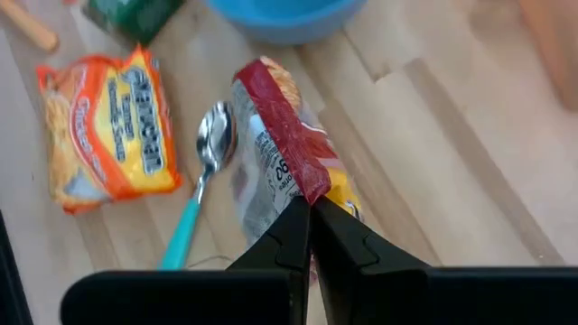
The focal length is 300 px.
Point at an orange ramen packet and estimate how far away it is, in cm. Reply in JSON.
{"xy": [111, 141], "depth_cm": 23.3}
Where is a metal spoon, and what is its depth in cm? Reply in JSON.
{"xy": [218, 130], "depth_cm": 24.3}
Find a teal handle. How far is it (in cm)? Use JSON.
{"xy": [173, 262], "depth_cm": 23.9}
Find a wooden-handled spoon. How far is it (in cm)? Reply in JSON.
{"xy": [42, 36], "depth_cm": 30.0}
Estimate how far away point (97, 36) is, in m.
0.29
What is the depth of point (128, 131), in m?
0.23
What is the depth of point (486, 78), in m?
0.23
